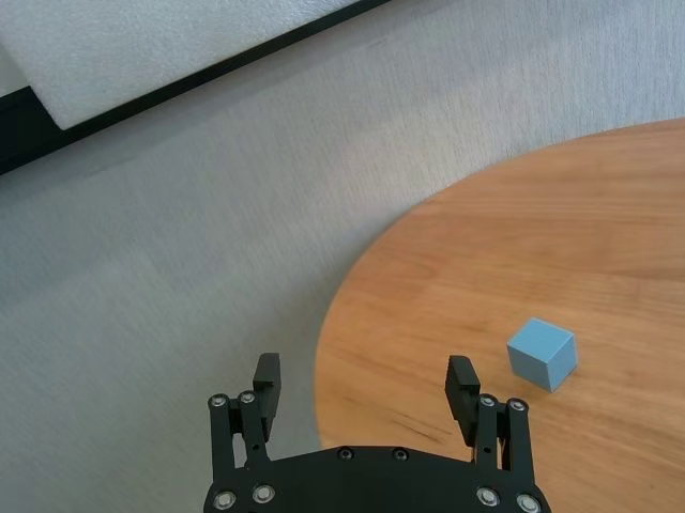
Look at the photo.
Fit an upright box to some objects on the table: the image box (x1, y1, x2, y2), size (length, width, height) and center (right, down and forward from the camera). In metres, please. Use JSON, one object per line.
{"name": "light blue cube", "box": [507, 317, 578, 392], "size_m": [0.034, 0.030, 0.031], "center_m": [0.135, 0.069, 0.280]}

